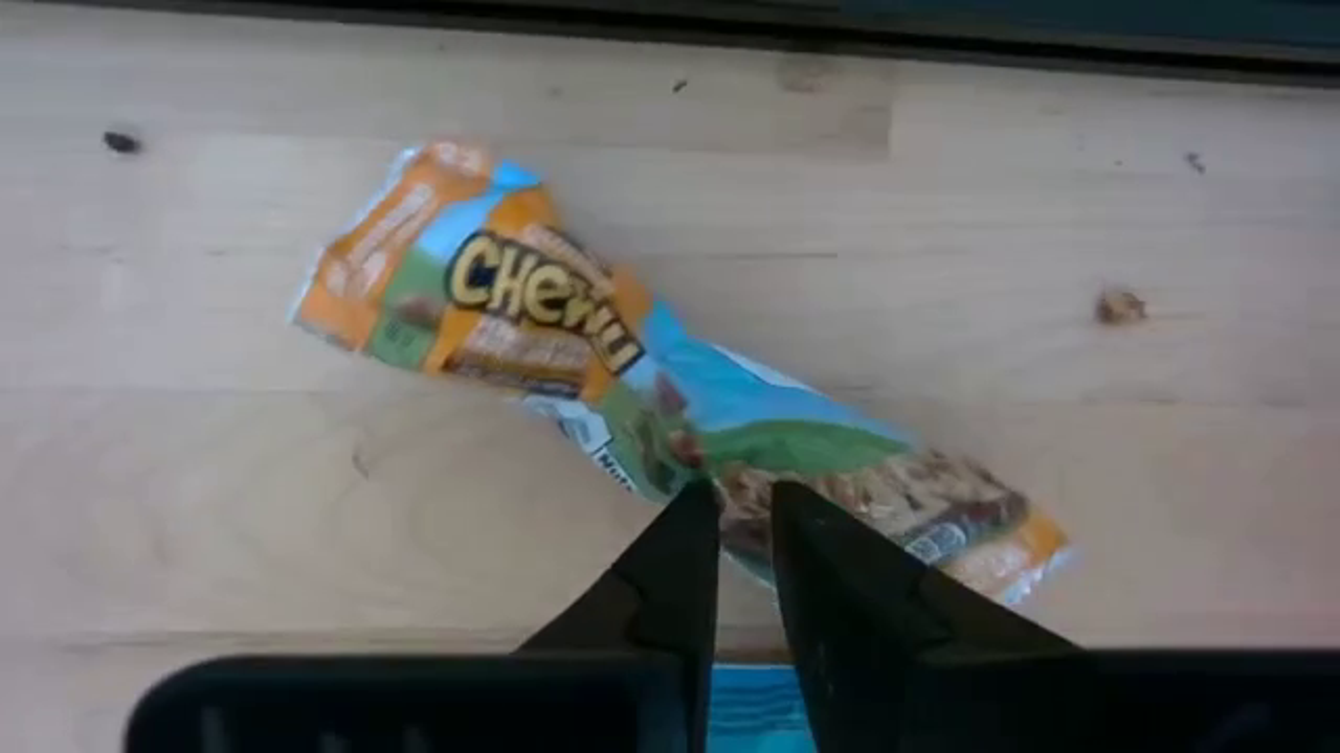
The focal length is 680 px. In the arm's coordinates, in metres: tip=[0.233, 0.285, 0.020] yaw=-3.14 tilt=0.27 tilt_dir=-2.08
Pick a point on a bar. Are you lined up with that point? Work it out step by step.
Bar: pixel (671, 398)
Where the gripper would land: (730, 491)
Error right in the image ≈ -0.010 m
Error up in the image ≈ 0.016 m
Image right, in the arm's axes = (cos(yaw), sin(yaw)) = (cos(-3.14), sin(-3.14)) = (-1.000, -0.002)
Image up, in the arm's axes = (-sin(yaw), cos(yaw)) = (0.002, -1.000)
Move = error right · image right + error up · image up = -0.010 · (-1.000, -0.002) + 0.016 · (0.002, -1.000) = (0.010, -0.016) m
Goal = tip + move = (0.233, 0.285) + (0.010, -0.016) = (0.243, 0.269) m
Length of the move = √(0.010² + (-0.016)²) = 0.019 m
Lined up (within 0.02 m)? 0.019 < 0.02, so yes
